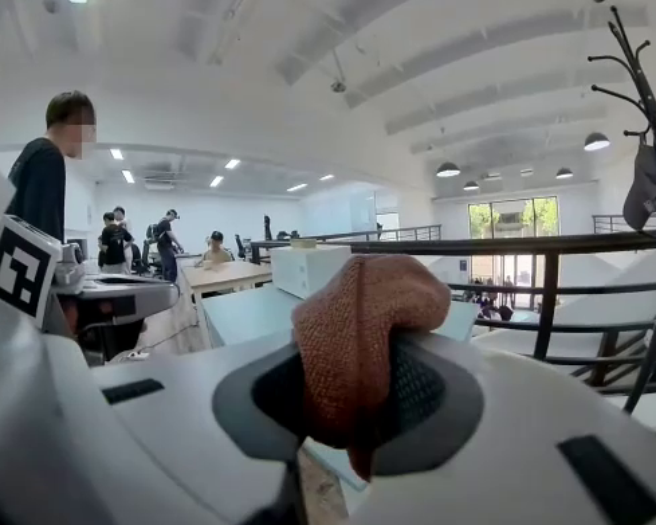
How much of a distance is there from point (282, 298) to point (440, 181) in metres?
6.760

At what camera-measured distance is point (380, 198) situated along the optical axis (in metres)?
6.118

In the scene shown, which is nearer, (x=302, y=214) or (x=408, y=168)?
(x=408, y=168)

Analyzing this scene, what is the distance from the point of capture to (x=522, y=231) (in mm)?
4159

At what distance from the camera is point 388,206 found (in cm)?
611.8

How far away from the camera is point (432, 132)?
408.9 centimetres

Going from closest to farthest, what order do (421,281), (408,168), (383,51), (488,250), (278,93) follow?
(421,281) < (488,250) < (383,51) < (278,93) < (408,168)

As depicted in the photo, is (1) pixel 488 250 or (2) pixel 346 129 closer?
(1) pixel 488 250

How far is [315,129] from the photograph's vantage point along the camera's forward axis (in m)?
3.274

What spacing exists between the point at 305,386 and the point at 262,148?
3.348m

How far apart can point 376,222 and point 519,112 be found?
4909 mm

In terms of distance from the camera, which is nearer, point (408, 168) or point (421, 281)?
point (421, 281)

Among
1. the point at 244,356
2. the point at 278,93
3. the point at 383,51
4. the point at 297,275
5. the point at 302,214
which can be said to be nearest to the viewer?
the point at 244,356

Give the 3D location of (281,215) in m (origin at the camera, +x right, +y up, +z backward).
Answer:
(-1.559, 1.506, -6.488)

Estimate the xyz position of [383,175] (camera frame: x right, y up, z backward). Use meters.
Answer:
(1.366, 2.177, -4.634)

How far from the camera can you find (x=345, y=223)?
6.452 meters

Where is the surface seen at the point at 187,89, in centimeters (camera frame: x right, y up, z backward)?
(-197.6, 216.7, -184.4)

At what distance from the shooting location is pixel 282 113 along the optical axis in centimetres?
280.4

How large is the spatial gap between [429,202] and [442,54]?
4.793 m

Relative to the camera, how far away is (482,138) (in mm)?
3679

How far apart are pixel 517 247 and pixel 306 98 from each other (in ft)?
12.966

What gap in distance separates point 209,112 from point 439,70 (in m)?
3.749

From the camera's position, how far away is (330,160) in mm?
3609
